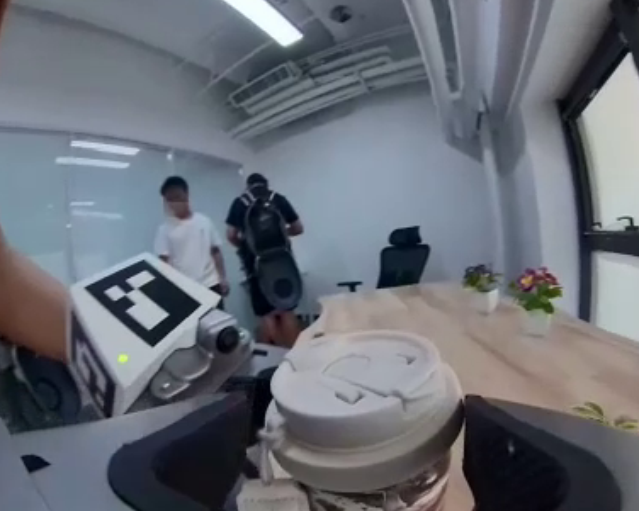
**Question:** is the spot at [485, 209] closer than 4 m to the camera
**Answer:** Yep

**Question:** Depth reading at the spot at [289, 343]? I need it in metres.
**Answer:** 2.45 m

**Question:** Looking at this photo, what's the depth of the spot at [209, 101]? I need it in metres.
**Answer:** 3.30 m

